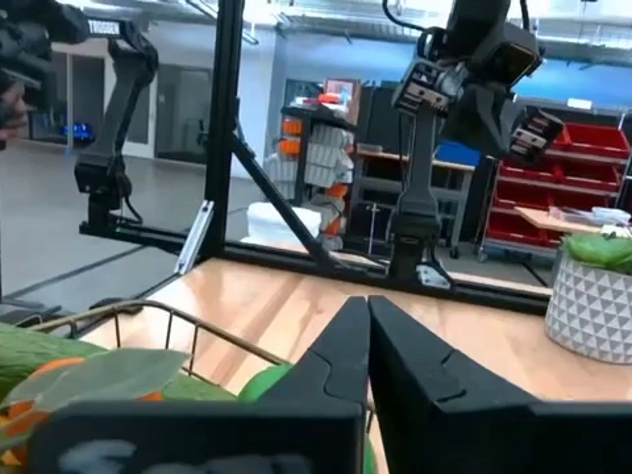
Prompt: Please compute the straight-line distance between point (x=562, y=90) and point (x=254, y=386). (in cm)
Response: 549

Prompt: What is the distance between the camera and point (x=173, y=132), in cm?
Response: 531

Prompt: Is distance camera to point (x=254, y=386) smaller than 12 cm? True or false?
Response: false

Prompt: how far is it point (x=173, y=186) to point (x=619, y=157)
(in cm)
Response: 477

